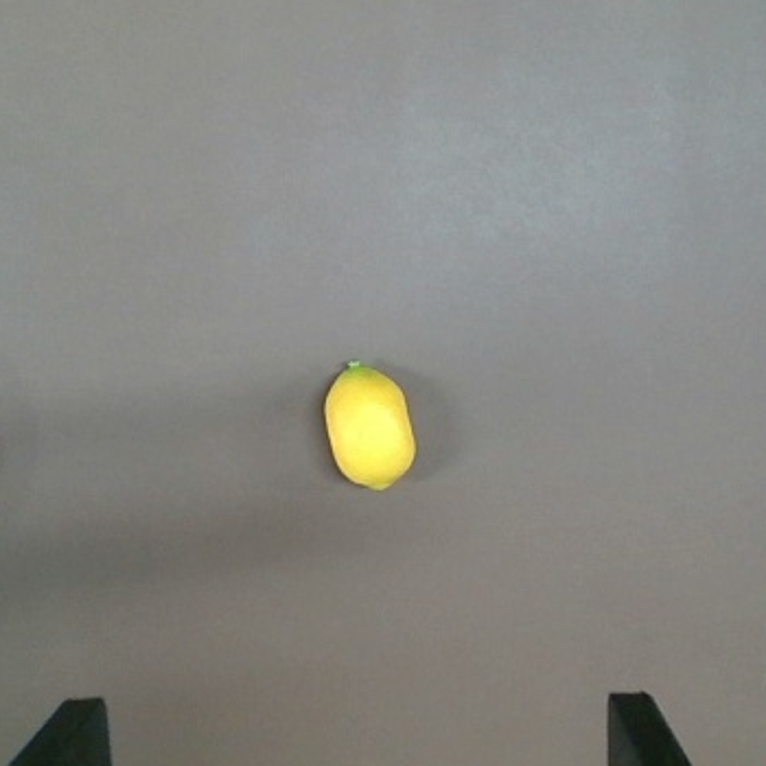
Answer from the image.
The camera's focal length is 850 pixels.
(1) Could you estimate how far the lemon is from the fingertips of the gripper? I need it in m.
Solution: About 0.432 m
